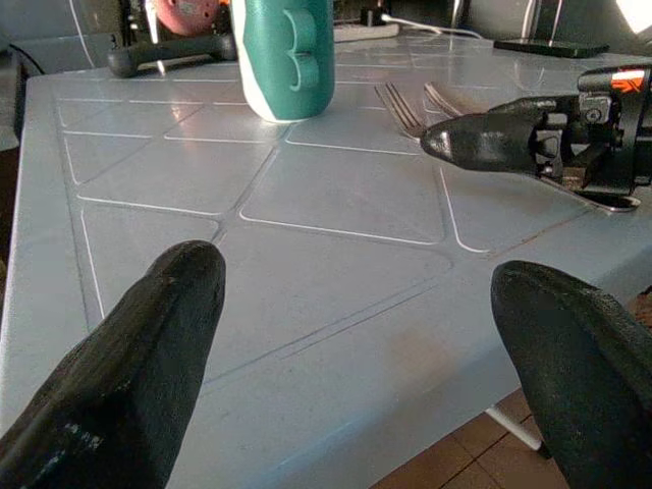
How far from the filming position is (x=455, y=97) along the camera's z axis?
1.060 feet

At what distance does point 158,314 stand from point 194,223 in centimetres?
15.1

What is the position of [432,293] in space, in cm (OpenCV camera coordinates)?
(3.9, 2.0, 15.9)

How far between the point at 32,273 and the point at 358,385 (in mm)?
156

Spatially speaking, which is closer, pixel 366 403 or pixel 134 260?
pixel 366 403

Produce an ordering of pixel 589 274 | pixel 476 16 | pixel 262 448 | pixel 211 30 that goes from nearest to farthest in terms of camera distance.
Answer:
1. pixel 262 448
2. pixel 589 274
3. pixel 211 30
4. pixel 476 16

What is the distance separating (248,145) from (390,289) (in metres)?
0.192

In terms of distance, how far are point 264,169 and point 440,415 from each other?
18.6cm

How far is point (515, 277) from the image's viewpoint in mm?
92

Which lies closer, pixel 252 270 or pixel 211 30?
pixel 252 270

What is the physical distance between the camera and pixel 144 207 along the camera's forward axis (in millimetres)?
231

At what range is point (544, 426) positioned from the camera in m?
0.079

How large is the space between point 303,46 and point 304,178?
0.109 meters

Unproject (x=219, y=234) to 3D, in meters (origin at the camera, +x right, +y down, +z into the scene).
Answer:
(-0.054, -0.004, 0.201)

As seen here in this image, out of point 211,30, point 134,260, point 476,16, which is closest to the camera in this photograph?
point 134,260

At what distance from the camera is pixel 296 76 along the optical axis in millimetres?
311

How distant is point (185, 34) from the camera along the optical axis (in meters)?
0.655

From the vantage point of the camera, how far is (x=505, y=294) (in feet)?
0.311

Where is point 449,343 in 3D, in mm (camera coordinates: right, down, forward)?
(40, 34, 137)

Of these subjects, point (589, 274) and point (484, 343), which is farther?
point (589, 274)

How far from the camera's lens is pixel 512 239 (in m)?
0.186

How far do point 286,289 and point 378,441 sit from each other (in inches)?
2.62

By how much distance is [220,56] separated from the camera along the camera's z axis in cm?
62.5
